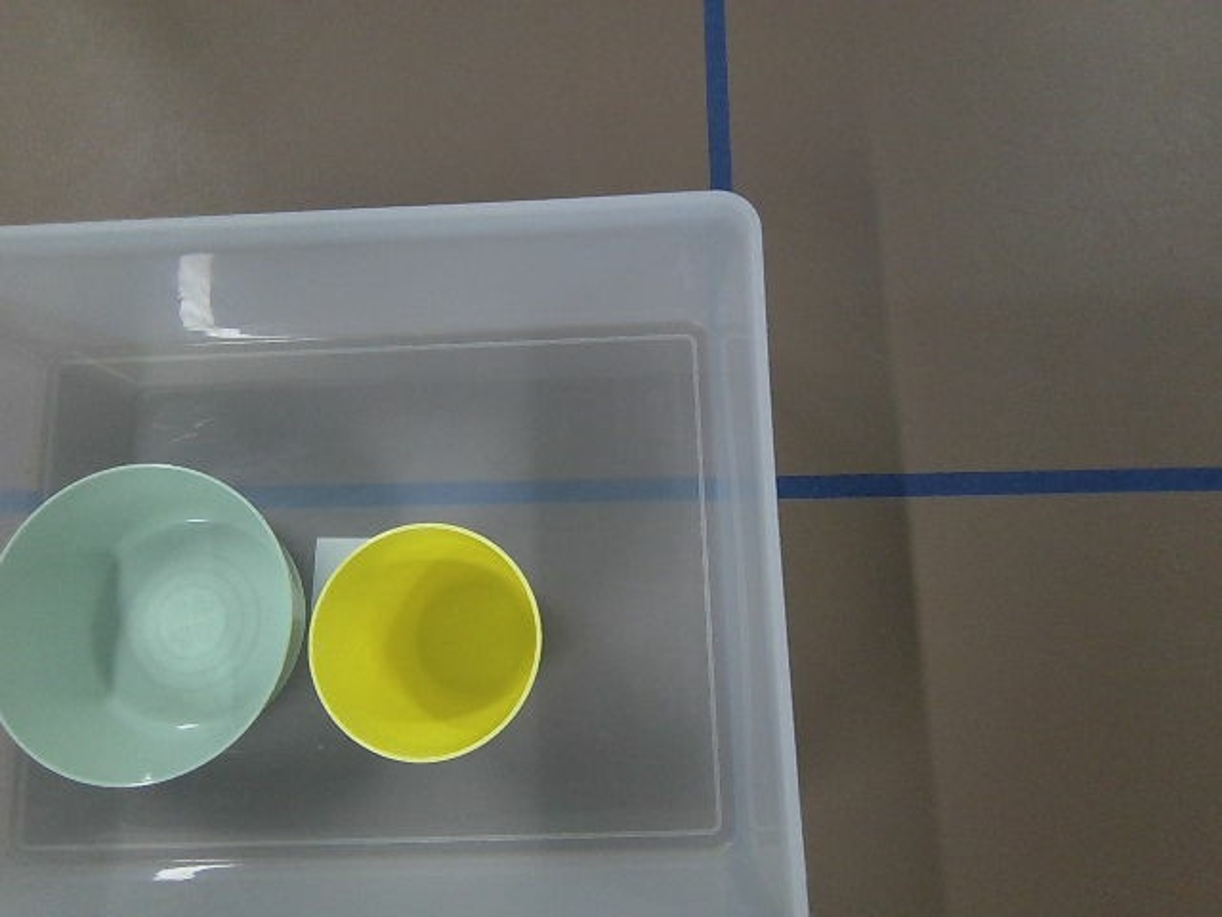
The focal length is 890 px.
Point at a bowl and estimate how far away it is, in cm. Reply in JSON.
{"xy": [146, 623], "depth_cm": 37.7}
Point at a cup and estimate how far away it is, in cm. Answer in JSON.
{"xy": [424, 639], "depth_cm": 36.9}
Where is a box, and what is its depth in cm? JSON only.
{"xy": [755, 574], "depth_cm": 29.7}
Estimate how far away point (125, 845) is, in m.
0.363
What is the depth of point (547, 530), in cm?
38.0
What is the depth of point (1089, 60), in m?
0.410
